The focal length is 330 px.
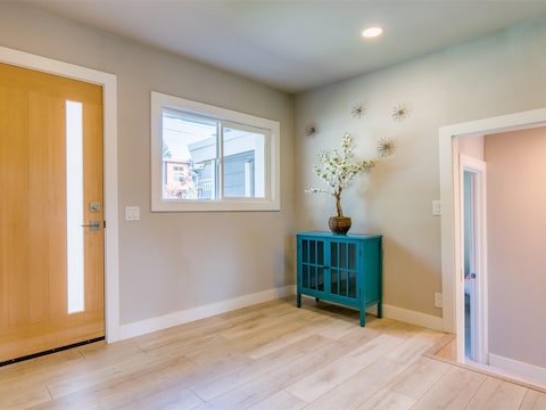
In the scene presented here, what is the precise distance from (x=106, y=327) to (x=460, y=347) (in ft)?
9.45

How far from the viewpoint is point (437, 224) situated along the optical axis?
2.98m

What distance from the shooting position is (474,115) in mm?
2790

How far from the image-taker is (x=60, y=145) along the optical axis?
8.07ft

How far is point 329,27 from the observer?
2575 millimetres

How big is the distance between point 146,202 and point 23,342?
1.31 m

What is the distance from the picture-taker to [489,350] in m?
3.91

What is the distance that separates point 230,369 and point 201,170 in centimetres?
192

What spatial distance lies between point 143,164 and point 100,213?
1.79 feet

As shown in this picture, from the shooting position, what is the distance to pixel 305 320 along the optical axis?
10.5ft

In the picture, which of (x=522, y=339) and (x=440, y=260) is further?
(x=522, y=339)

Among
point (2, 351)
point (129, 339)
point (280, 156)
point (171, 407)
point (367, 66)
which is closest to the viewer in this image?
point (171, 407)

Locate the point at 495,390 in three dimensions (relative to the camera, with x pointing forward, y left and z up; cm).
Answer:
(199, -132, -109)

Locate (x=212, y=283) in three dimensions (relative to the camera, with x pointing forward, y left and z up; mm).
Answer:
(3357, 617, -788)

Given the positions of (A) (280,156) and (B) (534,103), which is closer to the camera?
(B) (534,103)

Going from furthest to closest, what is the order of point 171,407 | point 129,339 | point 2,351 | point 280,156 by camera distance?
1. point 280,156
2. point 129,339
3. point 2,351
4. point 171,407

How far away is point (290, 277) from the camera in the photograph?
4156 mm

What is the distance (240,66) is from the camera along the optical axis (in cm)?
332

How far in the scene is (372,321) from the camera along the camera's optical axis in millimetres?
3203

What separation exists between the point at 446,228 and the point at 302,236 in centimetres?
139

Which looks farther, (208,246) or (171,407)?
(208,246)

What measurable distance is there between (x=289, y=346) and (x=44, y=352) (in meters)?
1.80

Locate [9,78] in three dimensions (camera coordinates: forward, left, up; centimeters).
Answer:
(225, 180, 87)
